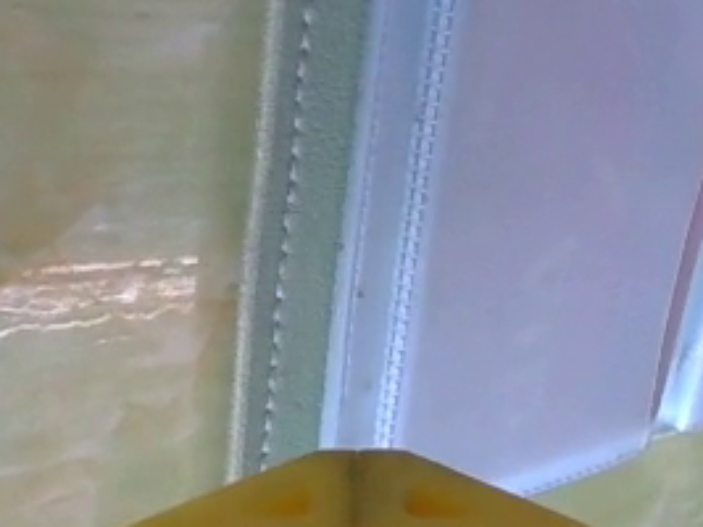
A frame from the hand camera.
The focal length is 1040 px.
dist the spot at pixel column 627, row 238 to the spot at pixel column 6, row 209 in inches?

~3.4 inches

Give me the range from the camera to the spot at pixel column 538, row 291. Give it in inches.

~5.5 inches

how far the spot at pixel column 32, row 259 from the spot at pixel column 699, row 293
Give it in inches.

~4.1 inches

Assess if the spot at pixel column 32, row 259 is at a larger distance from the camera than the spot at pixel column 627, row 238. Return a boolean.

False

How far from the camera would you say the spot at pixel column 246, row 164 is in inches?

~4.7 inches

What's the camera depth reading for the spot at pixel column 19, row 386 in inches?

~4.6 inches

Say the depth of the spot at pixel column 699, row 293. Give it in inches.

~6.5 inches

Along the viewing direction, how far away is the spot at pixel column 6, row 209 in inches?

~4.2 inches

